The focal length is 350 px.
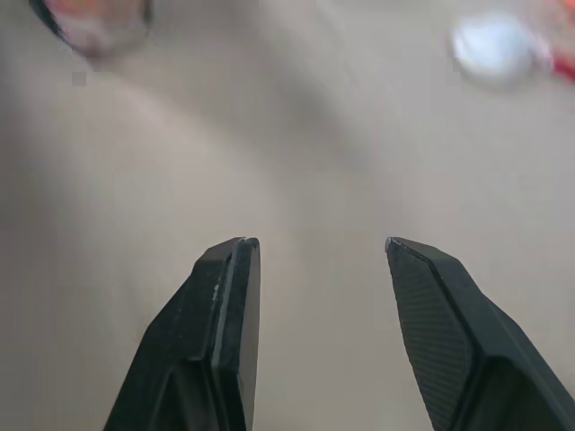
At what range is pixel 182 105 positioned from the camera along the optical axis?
0.748 feet

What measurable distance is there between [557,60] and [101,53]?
36.6 cm

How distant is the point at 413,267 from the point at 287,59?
224 mm

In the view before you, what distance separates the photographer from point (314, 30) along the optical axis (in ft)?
0.945

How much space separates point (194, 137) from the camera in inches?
8.44

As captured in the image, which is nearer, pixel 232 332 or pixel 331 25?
pixel 232 332

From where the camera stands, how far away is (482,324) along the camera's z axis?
0.061 meters

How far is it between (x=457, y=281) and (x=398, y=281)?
26mm

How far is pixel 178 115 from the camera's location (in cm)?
22.3

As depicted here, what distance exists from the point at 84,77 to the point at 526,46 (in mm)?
353

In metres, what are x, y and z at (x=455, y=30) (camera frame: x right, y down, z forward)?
(0.146, -0.162, 0.307)

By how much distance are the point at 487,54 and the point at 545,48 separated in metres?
0.063

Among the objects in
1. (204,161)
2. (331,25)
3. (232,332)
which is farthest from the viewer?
(331,25)

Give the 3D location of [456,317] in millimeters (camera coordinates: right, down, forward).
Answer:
(30, 18, 63)

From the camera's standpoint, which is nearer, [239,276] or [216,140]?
[239,276]

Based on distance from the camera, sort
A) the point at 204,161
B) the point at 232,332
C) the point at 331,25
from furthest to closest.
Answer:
the point at 331,25, the point at 204,161, the point at 232,332

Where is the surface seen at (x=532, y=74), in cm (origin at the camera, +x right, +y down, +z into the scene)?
(19.9, -11.4, 28.5)

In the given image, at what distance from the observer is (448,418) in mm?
65

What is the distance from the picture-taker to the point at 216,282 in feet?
0.226

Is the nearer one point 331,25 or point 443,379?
point 443,379

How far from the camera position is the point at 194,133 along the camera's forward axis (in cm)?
21.7

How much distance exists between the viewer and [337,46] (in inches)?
11.00
